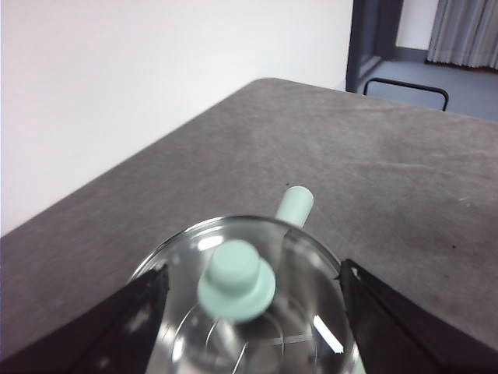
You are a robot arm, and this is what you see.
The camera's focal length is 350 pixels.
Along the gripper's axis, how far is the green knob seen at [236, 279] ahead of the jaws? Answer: 0.070 metres.
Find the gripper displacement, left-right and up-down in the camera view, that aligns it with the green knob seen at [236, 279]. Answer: Left by 0.012 metres, down by 0.052 metres.
